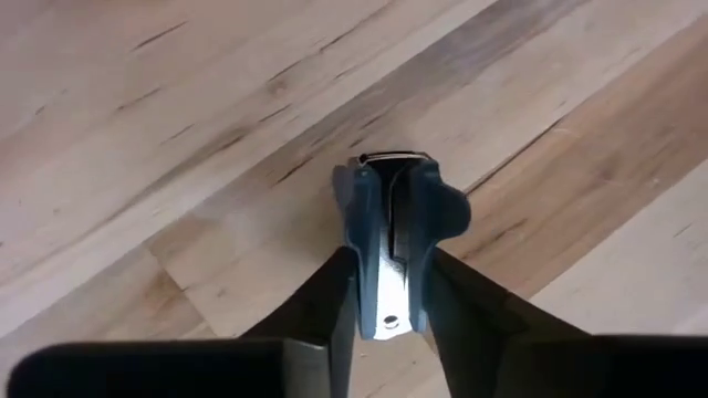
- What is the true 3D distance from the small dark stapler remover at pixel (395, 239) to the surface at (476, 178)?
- 37 millimeters
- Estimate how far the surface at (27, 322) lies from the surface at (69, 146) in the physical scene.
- 51 millimeters
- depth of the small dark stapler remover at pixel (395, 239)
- 100 millimeters
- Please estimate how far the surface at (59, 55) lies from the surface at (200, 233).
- 63 millimeters
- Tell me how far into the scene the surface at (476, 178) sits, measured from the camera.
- 117 millimeters
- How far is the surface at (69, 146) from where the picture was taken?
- 100 millimeters
